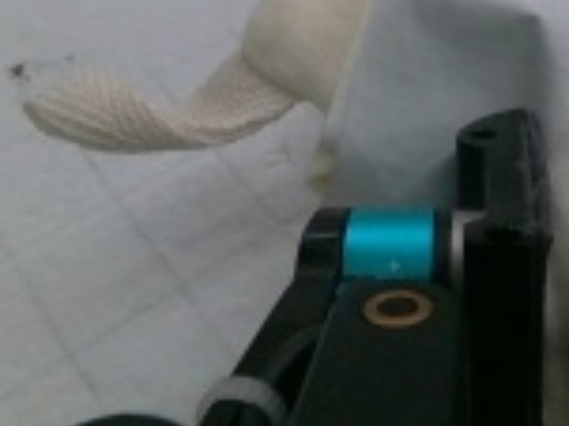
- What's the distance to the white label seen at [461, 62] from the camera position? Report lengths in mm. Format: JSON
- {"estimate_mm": 112}
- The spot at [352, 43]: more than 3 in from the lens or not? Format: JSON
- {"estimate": true}
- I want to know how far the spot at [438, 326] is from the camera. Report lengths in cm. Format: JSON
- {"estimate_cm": 7}
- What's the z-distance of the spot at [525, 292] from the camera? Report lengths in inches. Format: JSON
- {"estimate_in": 3}
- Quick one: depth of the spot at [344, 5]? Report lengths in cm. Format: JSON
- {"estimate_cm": 13}
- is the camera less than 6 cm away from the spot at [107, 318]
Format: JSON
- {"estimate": false}
